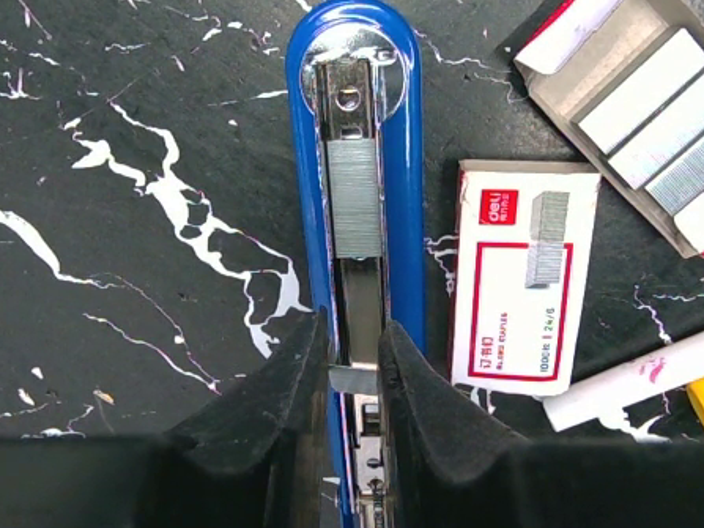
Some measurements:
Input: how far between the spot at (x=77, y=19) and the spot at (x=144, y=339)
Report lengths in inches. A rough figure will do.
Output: 4
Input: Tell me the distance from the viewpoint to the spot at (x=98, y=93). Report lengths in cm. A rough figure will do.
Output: 18
